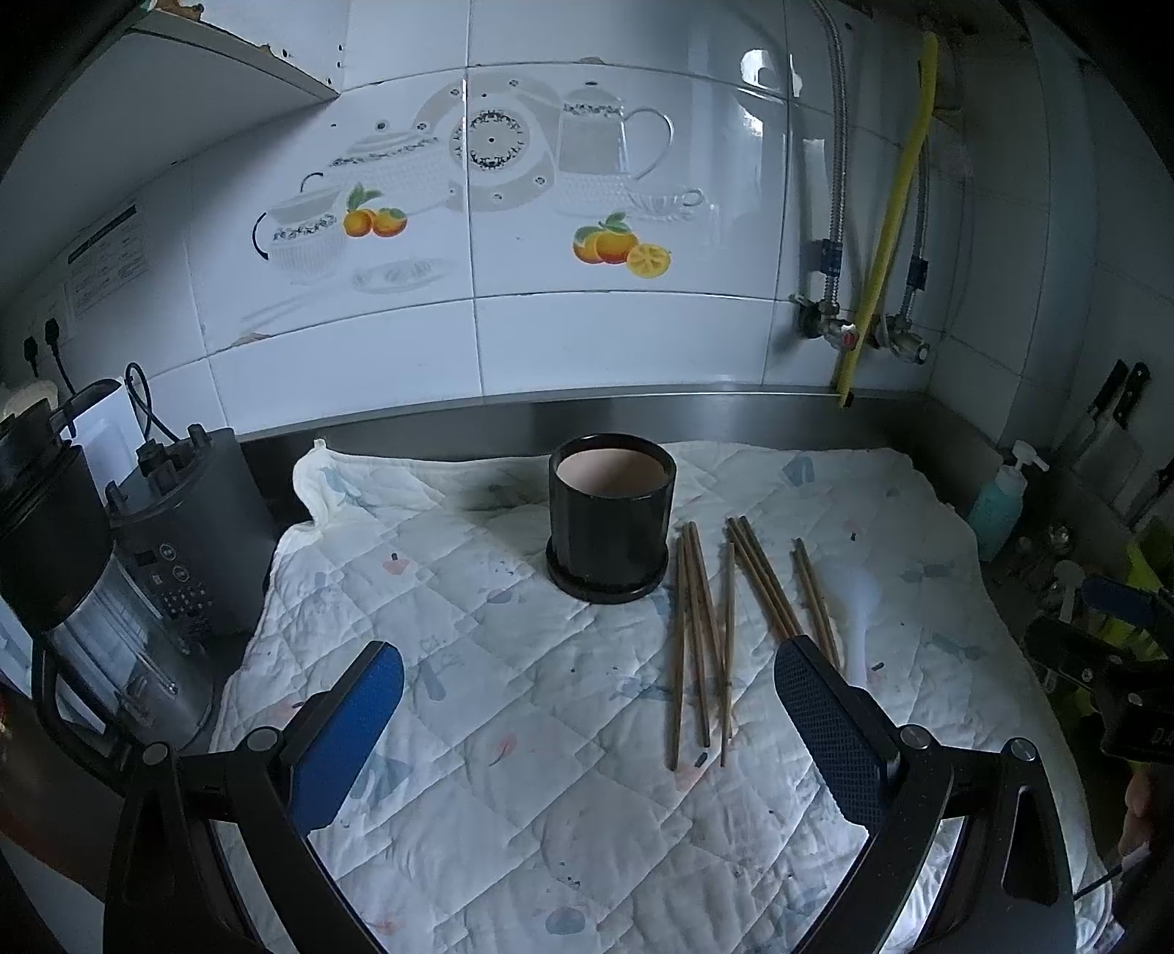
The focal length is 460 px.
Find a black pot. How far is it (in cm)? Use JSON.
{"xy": [609, 481], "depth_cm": 41.3}
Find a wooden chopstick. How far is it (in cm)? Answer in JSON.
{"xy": [682, 574], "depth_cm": 41.8}
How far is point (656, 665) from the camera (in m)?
0.345
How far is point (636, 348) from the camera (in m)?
0.478
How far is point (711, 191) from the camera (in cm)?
38.0
